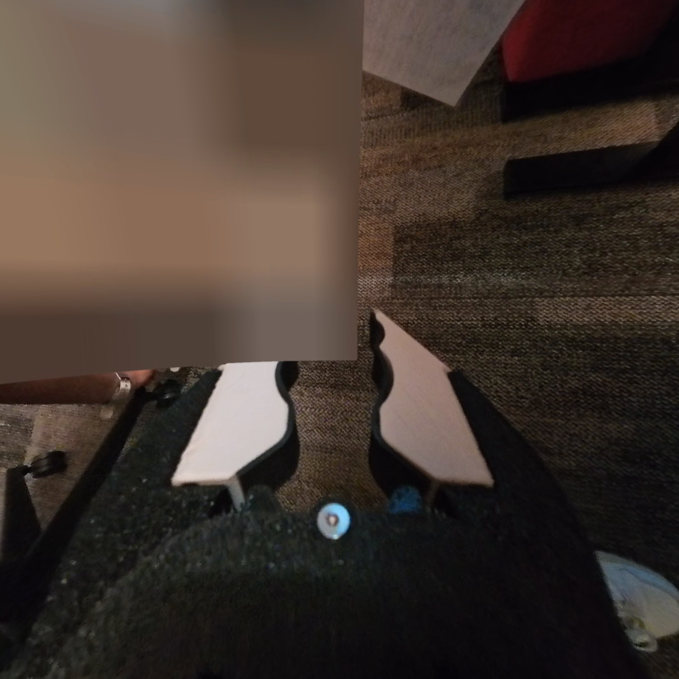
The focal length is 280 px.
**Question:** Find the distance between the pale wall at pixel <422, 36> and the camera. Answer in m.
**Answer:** 0.308 m

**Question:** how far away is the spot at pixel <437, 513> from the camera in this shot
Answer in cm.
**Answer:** 6.6 cm

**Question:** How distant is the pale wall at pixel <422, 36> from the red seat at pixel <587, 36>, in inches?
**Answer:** 19.4 in

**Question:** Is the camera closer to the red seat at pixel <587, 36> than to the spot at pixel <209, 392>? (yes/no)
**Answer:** no

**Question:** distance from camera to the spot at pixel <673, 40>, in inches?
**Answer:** 19.6 in

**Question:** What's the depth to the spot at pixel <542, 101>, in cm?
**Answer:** 61.4 cm

